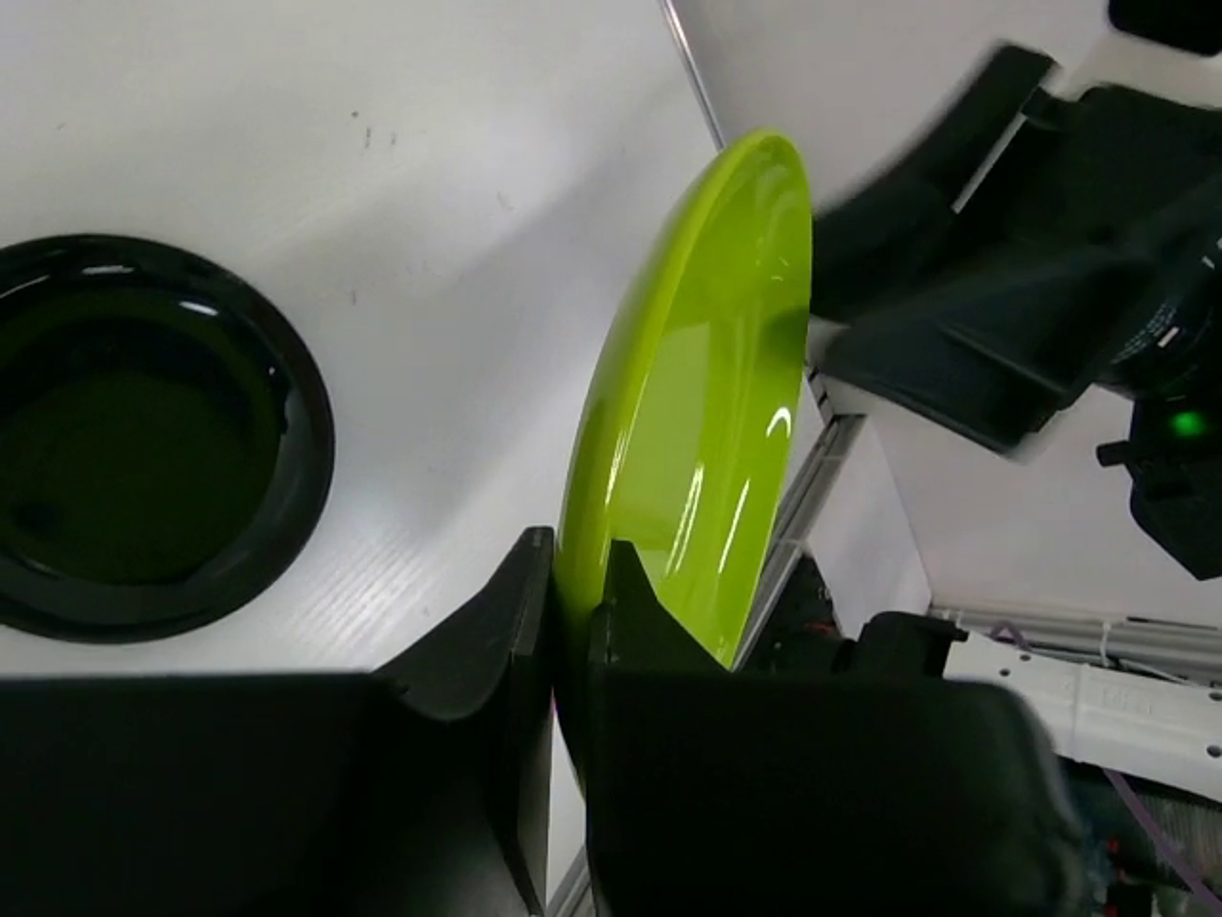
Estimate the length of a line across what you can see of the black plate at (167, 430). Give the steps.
True size ≈ 14.7 cm
Edges: (167, 247), (167, 635)
Size in pixels = 635 - 247 = 388 px
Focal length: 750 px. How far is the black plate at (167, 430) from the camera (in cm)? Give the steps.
Distance = focal length · true size / size in pixels = 750 · 14.7 / 388 = 28.4 cm
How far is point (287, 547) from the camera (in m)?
0.315
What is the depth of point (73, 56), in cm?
27.8
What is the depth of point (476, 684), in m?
0.075
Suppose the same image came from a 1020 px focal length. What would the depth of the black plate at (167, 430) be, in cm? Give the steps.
Distance = focal length · true size / size in pixels = 1020 · 14.7 / 388 = 38.6 cm
